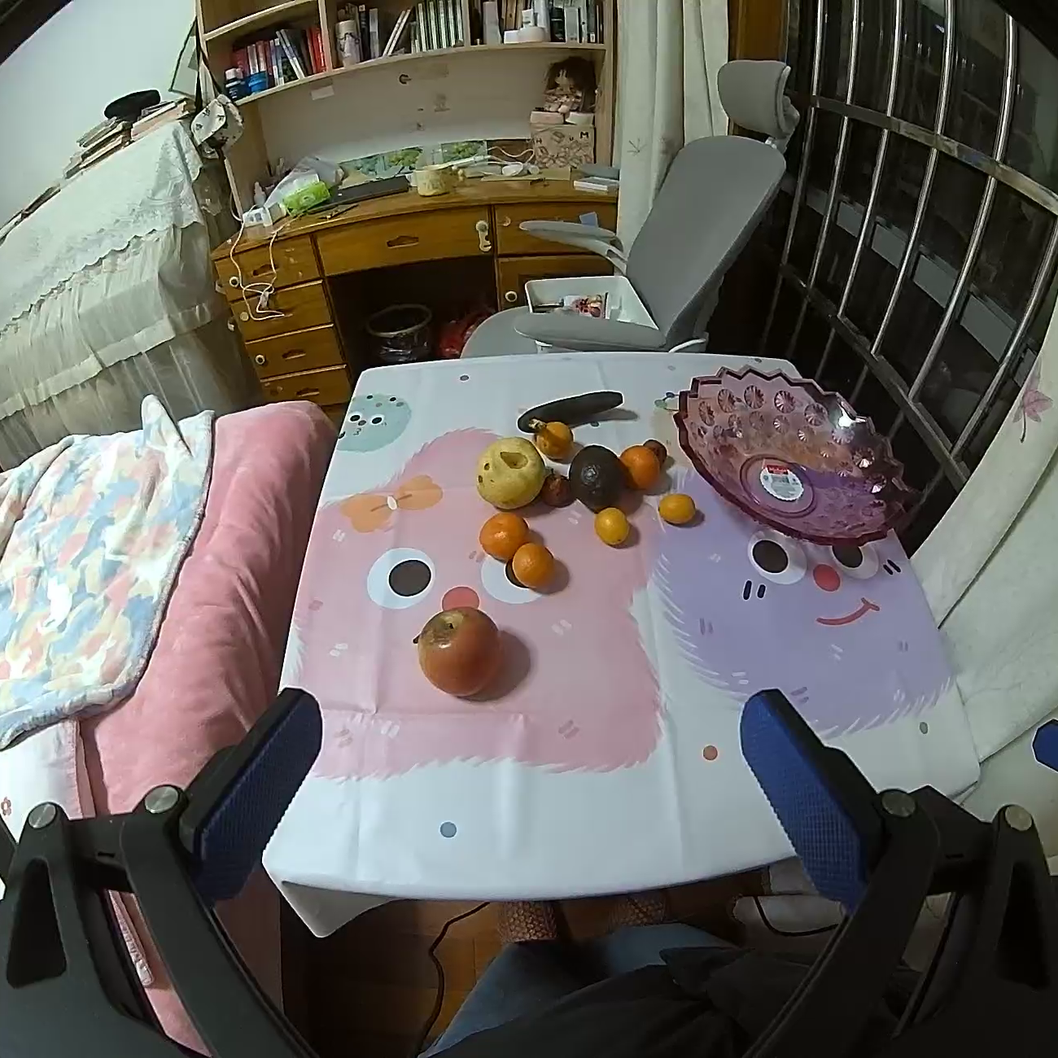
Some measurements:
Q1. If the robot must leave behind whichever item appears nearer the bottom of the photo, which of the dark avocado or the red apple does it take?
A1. The dark avocado

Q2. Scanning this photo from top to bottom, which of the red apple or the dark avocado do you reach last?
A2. The red apple

